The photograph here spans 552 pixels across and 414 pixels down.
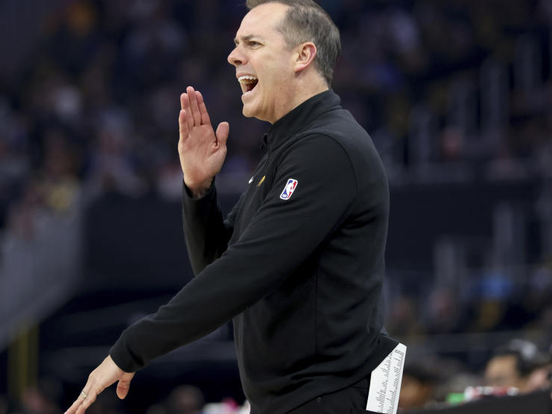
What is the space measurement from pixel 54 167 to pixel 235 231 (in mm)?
22483

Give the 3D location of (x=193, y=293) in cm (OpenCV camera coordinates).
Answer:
(-21, 21, 582)

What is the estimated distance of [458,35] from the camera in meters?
33.4

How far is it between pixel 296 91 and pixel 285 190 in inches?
21.6

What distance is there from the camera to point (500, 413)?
915 centimetres

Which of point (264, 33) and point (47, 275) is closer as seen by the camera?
point (264, 33)

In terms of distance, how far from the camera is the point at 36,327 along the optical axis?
26555mm

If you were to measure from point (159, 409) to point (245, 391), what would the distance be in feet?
57.1

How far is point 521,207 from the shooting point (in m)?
25.6

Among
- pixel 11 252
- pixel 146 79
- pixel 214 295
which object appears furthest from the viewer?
pixel 146 79

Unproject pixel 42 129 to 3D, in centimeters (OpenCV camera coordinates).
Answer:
(-304, -102, 3045)

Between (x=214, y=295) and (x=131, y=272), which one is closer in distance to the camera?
(x=214, y=295)

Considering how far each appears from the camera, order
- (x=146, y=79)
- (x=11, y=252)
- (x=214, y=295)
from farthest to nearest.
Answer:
(x=146, y=79) > (x=11, y=252) > (x=214, y=295)

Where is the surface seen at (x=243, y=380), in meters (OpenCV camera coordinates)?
(-0.09, 0.46, 6.24)

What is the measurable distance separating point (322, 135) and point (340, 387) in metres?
0.68

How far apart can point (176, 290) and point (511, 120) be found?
4.93 m

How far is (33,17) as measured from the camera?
1378 inches

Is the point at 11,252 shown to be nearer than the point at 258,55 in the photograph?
No

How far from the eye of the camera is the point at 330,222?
5947 millimetres

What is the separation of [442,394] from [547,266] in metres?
10.0

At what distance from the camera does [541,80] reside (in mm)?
30359

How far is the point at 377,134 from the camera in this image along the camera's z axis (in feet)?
94.6

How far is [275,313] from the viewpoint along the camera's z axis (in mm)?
6023
